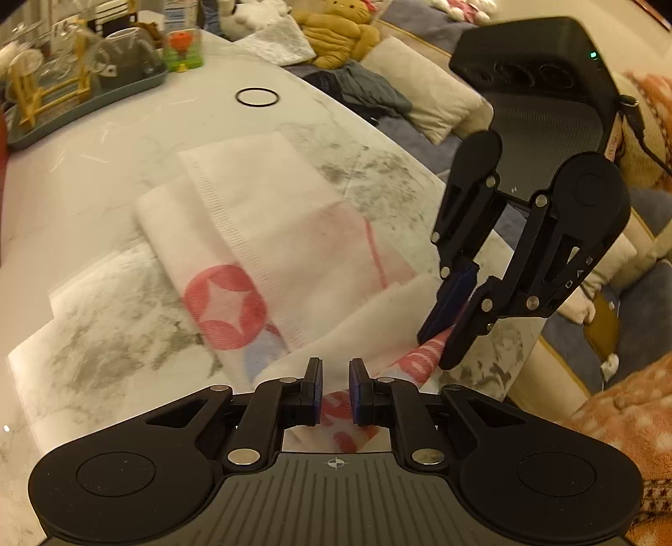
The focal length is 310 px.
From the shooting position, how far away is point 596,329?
2.550 ft

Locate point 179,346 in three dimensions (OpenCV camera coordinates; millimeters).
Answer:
(-95, 34, 171)

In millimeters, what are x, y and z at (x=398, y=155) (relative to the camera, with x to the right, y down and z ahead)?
(69, -152, 327)

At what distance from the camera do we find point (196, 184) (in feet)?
0.724

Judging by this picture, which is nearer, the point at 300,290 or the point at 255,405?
the point at 255,405

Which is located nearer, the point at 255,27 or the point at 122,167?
the point at 122,167

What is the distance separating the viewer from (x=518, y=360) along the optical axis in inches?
9.06

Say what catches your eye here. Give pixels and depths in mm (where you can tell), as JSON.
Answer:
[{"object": "black ring", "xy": [257, 98]}, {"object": "sofa", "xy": [407, 138], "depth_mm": 967}, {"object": "marble table", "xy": [126, 139], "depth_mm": 246}, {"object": "white shopping bag", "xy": [269, 235], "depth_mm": 212}, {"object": "green cup", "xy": [184, 51], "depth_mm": 327}]

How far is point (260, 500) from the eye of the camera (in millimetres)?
46

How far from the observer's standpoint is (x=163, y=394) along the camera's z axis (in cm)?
15.5

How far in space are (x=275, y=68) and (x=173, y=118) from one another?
207 millimetres

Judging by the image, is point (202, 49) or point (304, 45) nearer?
point (202, 49)

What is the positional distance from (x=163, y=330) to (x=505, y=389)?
249 millimetres

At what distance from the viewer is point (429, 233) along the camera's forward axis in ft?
0.896

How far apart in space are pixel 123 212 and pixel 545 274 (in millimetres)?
283

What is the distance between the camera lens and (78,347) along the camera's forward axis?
0.148 meters

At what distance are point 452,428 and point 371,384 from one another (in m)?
0.035

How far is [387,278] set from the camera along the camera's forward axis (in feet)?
0.711
